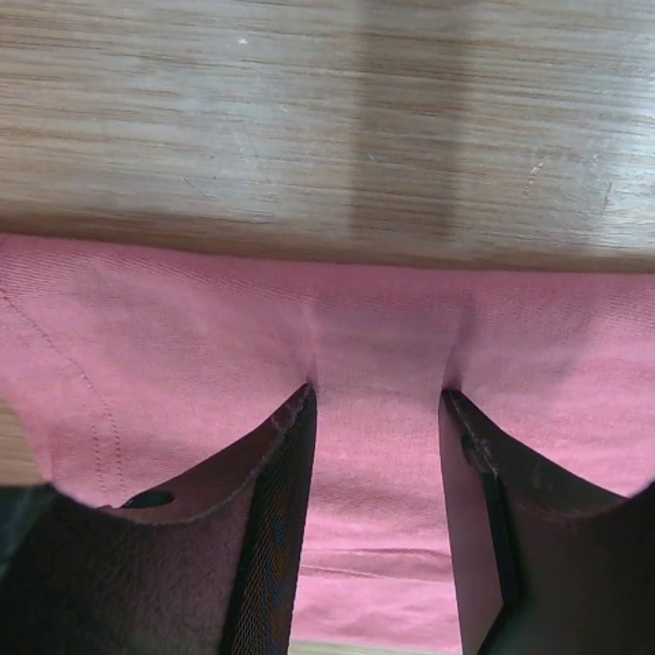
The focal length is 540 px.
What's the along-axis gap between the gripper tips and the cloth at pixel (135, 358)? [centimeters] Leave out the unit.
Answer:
0.7
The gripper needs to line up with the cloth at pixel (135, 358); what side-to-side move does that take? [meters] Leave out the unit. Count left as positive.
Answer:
0.067
